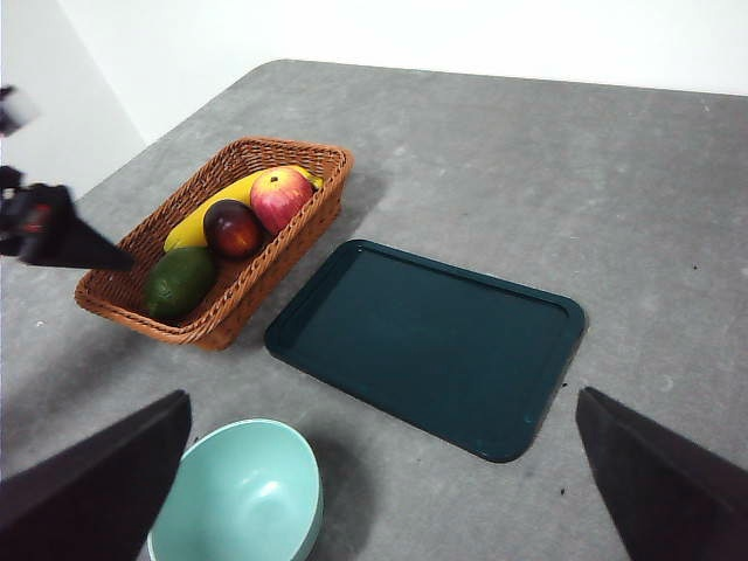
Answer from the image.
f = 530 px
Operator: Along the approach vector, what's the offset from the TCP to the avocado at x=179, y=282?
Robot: 14.9 inches
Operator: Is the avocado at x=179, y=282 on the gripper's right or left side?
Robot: left
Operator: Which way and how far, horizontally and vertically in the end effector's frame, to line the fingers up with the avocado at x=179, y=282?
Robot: left 7.9 inches, then down 4.7 inches
